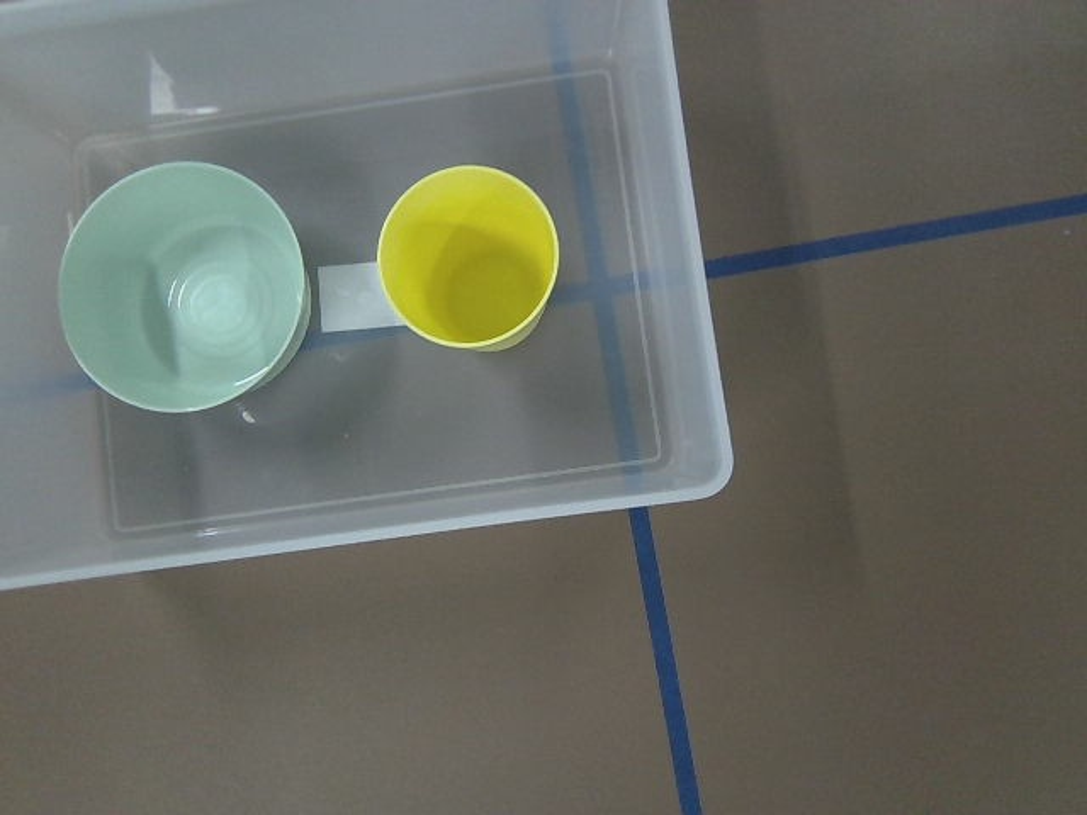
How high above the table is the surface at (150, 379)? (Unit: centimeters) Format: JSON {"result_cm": 2.0}
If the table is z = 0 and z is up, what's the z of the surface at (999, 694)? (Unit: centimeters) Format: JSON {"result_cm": 0.0}
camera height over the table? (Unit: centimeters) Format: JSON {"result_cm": 41.0}
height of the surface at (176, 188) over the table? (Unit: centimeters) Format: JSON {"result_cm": 3.4}
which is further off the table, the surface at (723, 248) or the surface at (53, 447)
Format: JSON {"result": "surface at (53, 447)"}
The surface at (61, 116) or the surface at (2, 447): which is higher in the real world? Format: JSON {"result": "surface at (2, 447)"}
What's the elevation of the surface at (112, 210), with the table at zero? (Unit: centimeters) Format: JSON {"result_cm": 4.2}
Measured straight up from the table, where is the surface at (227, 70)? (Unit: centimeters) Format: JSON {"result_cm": 3.7}
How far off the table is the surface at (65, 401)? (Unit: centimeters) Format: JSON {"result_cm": 2.0}
